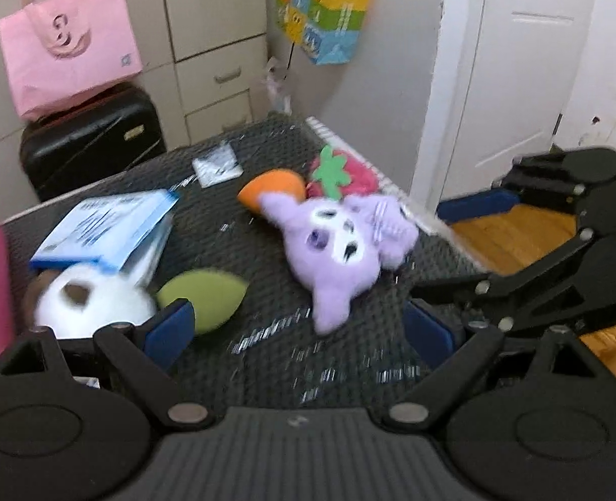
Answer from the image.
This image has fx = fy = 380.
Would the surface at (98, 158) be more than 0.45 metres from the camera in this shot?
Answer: yes
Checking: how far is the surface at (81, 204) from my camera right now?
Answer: 0.295 metres
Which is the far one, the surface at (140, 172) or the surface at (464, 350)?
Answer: the surface at (140, 172)
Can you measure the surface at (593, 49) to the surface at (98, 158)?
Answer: 1.738 metres
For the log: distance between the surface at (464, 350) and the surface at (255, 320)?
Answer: 0.180 metres
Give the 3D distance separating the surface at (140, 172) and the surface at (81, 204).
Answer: 0.075 metres
